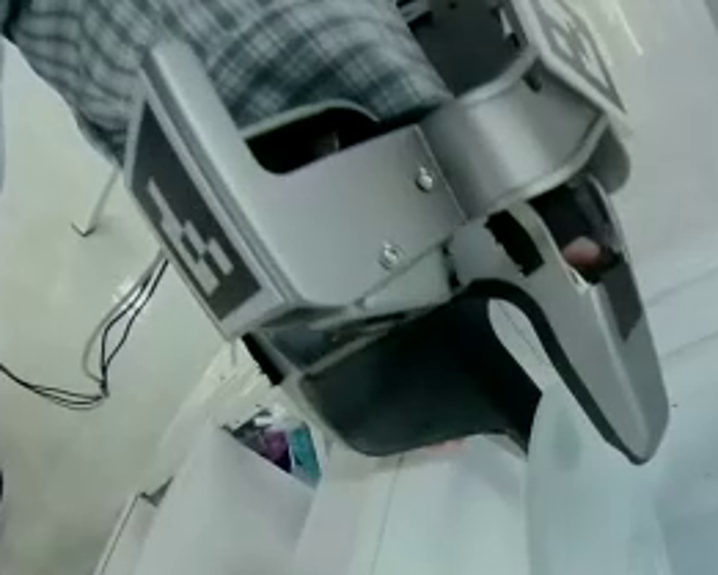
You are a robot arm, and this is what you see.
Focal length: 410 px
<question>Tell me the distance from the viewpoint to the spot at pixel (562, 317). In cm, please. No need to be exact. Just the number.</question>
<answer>11</answer>
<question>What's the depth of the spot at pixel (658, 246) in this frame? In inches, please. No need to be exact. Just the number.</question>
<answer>8</answer>
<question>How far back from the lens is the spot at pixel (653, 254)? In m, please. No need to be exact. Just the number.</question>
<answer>0.21</answer>
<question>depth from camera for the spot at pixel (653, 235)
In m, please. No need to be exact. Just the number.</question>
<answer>0.20</answer>
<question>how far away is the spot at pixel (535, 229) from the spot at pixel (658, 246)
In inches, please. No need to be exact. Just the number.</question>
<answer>6</answer>
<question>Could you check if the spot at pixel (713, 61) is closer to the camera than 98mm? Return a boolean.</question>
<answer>False</answer>
